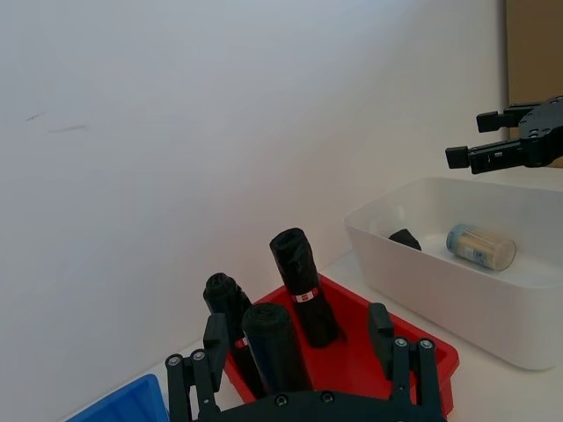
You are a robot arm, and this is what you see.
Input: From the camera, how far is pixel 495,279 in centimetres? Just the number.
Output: 31.3
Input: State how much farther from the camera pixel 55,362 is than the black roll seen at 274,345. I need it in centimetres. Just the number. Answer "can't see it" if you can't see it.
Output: 17.3
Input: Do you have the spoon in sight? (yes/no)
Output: no
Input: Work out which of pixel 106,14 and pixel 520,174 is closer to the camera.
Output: pixel 106,14
